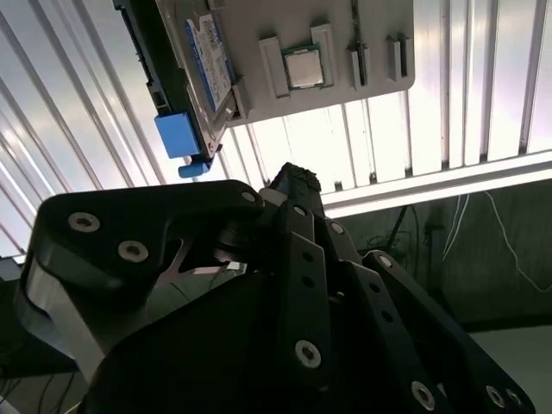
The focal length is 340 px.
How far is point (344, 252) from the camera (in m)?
0.114
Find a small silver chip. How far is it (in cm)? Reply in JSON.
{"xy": [304, 64], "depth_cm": 31.4}
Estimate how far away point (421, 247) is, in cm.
148.6
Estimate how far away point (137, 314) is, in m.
0.072
